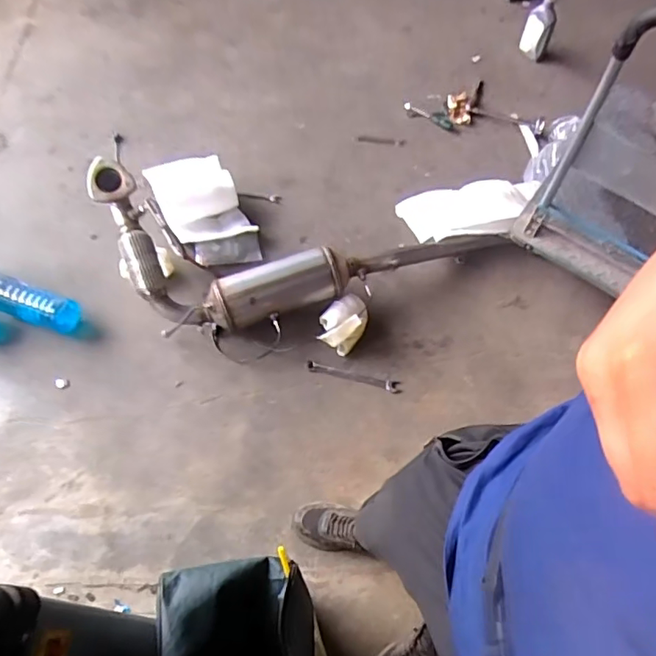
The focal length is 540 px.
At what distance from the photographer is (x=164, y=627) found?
0.744 metres

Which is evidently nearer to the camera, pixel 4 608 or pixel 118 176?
pixel 4 608

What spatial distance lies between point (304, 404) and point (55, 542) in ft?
2.231

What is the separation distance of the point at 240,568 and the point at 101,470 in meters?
0.708

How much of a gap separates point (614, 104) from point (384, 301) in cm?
98.6

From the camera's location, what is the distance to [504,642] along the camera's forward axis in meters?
0.287

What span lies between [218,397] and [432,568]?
3.391 ft

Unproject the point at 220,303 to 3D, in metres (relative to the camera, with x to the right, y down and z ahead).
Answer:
(-0.281, -0.054, 1.526)

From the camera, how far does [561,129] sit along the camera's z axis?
1975 millimetres

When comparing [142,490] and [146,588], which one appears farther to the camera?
[142,490]

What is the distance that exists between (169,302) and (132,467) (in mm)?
451

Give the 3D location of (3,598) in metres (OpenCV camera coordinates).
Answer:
(-0.344, 0.290, 0.570)

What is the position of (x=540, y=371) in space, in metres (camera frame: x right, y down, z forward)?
(0.601, 0.125, 1.485)

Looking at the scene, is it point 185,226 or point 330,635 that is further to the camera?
point 185,226

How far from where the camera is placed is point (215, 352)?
5.020ft

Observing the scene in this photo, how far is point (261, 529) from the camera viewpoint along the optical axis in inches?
51.06

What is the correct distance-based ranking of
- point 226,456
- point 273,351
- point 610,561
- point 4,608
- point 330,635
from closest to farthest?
point 610,561 < point 4,608 < point 330,635 < point 226,456 < point 273,351

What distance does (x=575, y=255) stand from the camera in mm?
1452

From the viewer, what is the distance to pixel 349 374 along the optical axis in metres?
1.500

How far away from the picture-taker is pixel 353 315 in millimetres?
1456

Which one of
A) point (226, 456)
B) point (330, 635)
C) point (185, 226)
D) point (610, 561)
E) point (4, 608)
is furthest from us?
point (185, 226)

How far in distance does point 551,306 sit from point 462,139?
0.752m

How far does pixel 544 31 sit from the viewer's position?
2.360 metres
